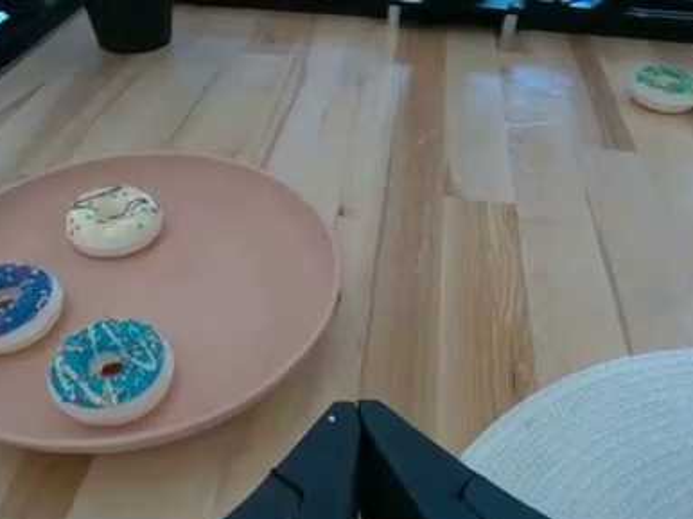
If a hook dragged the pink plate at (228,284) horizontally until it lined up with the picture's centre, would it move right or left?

right

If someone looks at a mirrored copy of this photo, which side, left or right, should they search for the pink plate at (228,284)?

right

